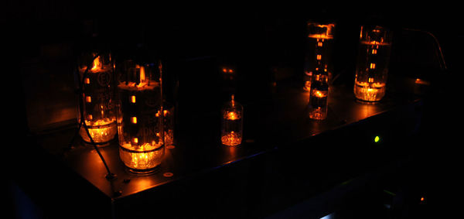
Q: Not the length, the width: how wide is the glowing vacuum tube near x=141, y=117?
A: roughly 0.039 m
Q: Estimate how far from the lens the glowing vacuum tube near x=141, y=117 is.
A: roughly 0.582 m
